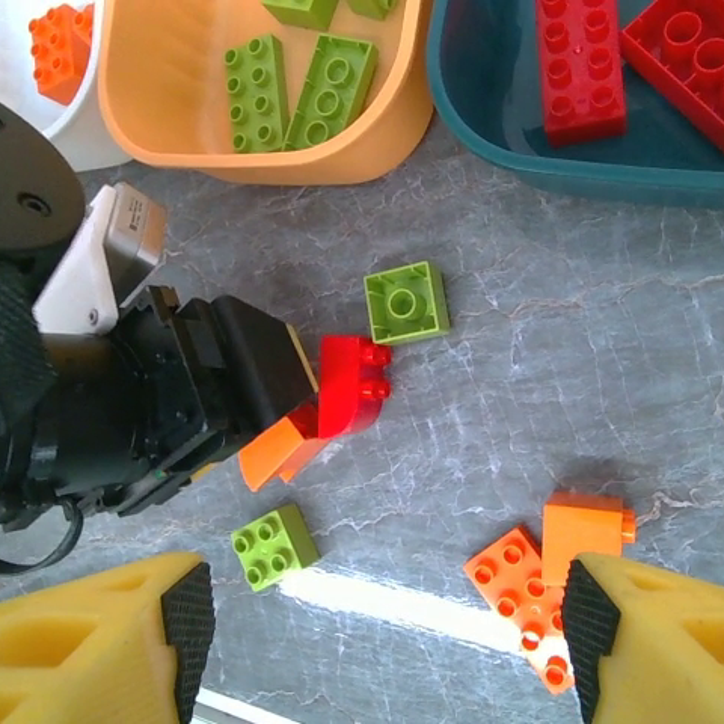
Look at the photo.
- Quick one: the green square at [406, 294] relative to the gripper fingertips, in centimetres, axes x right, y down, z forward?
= (0.9, -6.3, 17.5)
